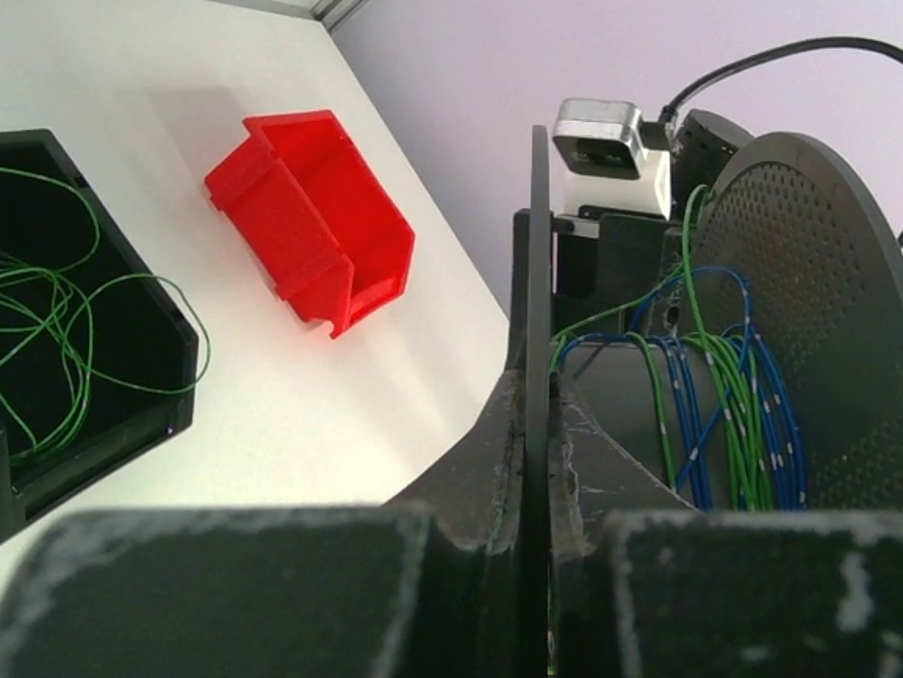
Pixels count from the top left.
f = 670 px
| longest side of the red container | 7.5 in. |
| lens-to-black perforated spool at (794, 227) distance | 6.5 in. |
